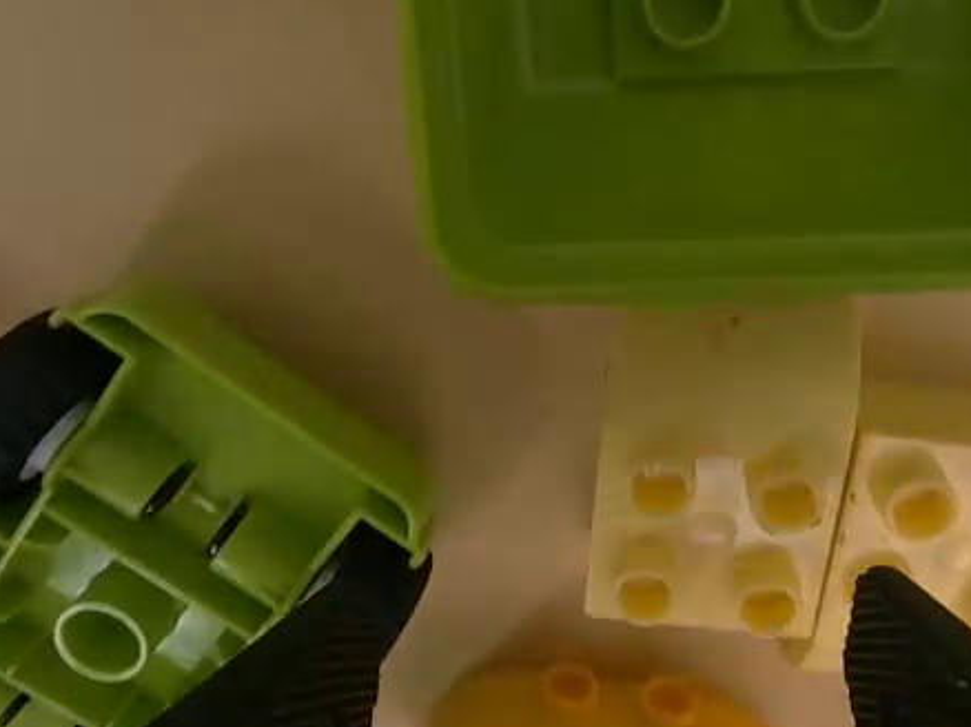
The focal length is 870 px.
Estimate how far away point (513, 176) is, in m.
0.09
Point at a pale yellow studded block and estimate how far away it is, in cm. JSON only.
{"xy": [732, 404], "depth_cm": 11.1}
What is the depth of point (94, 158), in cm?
12.6
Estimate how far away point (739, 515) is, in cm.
11.4
